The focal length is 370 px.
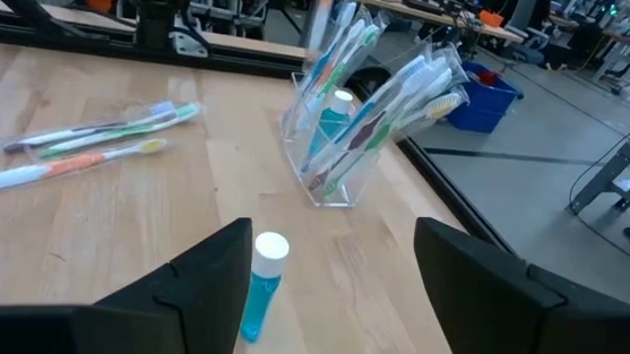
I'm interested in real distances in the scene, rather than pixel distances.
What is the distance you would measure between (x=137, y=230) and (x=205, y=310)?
0.930ft

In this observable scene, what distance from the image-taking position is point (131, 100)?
46.7 cm

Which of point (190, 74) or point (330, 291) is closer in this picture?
point (330, 291)

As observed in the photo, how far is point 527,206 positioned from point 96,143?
2.541 m

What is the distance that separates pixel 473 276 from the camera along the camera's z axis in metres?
0.079

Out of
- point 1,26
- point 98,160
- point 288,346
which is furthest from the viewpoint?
point 1,26

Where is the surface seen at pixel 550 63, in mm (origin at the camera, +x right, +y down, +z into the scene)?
(3421, -1653, 5408)

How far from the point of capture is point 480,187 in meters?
2.371

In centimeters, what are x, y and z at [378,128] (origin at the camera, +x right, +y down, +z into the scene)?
(6.1, -4.8, 35.9)

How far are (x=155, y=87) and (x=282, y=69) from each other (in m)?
0.231

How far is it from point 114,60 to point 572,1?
6178 millimetres

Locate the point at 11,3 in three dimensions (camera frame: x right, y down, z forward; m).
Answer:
(-0.404, -0.231, 0.457)

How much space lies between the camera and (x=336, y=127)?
0.417m

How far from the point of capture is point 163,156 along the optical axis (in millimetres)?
400

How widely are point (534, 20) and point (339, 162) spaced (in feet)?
15.501

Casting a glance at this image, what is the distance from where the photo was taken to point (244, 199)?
38.7cm

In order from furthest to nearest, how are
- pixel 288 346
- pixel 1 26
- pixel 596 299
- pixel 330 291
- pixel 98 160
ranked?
pixel 1 26, pixel 98 160, pixel 330 291, pixel 288 346, pixel 596 299

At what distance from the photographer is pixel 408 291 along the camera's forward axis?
356 millimetres

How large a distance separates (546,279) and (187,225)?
313mm

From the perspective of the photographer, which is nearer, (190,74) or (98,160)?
(98,160)

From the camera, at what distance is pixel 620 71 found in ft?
17.659

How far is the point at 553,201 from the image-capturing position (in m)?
2.510

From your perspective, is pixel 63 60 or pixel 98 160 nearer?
pixel 98 160
